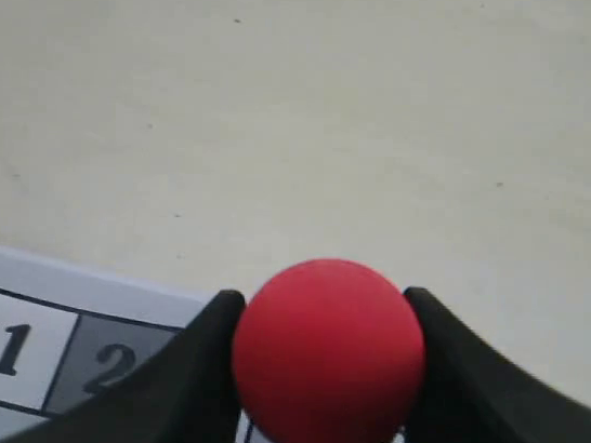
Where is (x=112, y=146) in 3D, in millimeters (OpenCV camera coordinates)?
(-99, -41, 290)

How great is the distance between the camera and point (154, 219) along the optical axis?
0.28 m

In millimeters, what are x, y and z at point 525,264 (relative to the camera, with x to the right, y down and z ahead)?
(121, 22, 281)

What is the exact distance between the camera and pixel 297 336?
0.10 meters

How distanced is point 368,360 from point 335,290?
14mm

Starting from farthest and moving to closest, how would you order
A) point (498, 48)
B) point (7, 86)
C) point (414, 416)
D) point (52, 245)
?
point (498, 48), point (7, 86), point (52, 245), point (414, 416)

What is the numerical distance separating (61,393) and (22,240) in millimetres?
78

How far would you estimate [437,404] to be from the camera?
9.0 centimetres

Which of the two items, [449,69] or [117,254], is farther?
[449,69]

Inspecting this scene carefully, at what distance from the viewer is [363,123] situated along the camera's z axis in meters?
0.30

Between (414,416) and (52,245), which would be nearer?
(414,416)

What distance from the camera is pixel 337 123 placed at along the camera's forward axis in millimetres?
302

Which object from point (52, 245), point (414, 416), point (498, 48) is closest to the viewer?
point (414, 416)

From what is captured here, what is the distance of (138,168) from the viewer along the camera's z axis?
286 millimetres

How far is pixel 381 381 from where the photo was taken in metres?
0.10

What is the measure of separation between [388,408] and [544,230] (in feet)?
0.74

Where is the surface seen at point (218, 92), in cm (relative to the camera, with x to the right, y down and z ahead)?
(-4.4, -7.4, 30.5)

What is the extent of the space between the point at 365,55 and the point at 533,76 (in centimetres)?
10.3

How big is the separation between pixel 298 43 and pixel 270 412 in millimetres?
264

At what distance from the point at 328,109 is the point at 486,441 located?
25.6 centimetres

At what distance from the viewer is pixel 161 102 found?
0.30m

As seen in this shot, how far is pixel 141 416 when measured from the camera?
0.07 meters

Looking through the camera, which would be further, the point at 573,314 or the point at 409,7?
the point at 409,7
